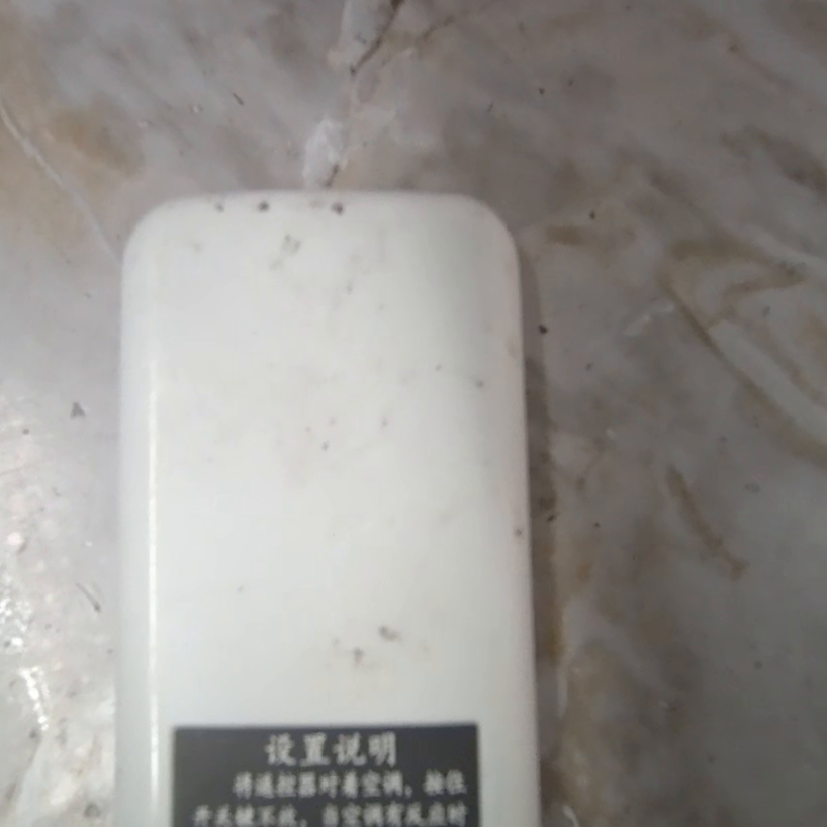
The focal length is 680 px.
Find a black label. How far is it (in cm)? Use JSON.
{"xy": [309, 802], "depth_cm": 8.2}
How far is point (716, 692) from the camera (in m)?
0.10
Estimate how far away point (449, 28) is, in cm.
11.4
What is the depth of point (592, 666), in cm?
10.2
